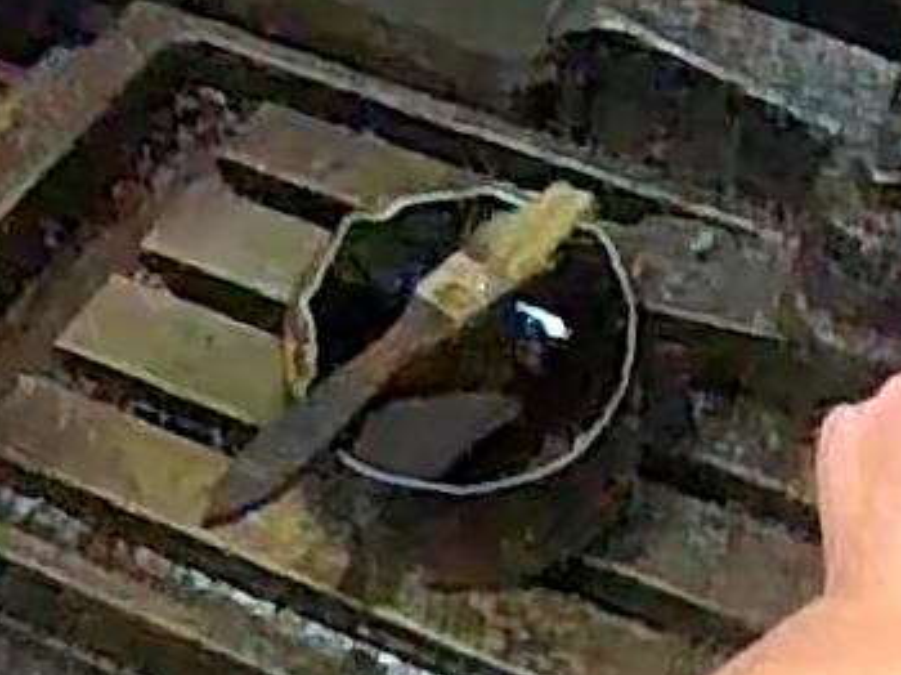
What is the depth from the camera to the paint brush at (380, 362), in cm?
49.9
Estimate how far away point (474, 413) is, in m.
0.49
